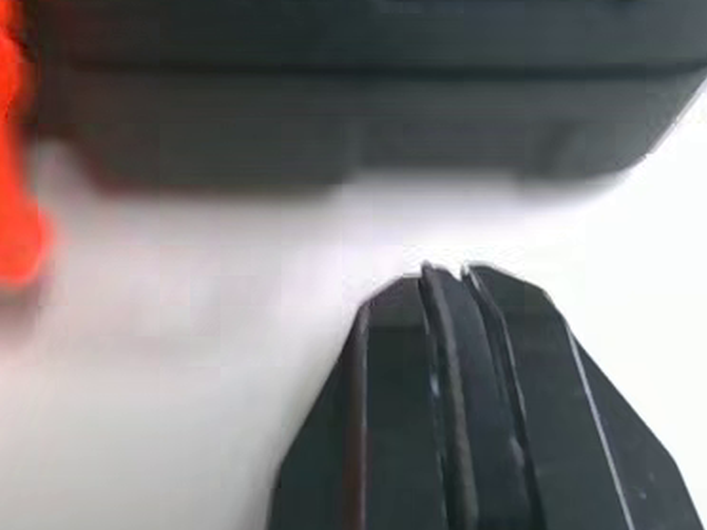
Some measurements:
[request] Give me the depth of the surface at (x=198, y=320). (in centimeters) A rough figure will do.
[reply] The depth is 10 centimeters.
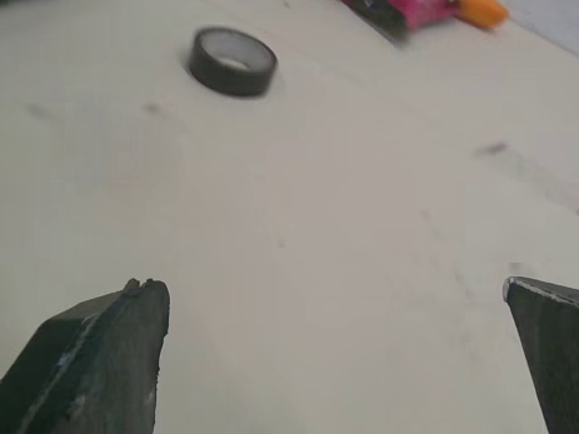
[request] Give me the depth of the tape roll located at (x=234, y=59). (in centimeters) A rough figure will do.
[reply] The depth is 31 centimeters.
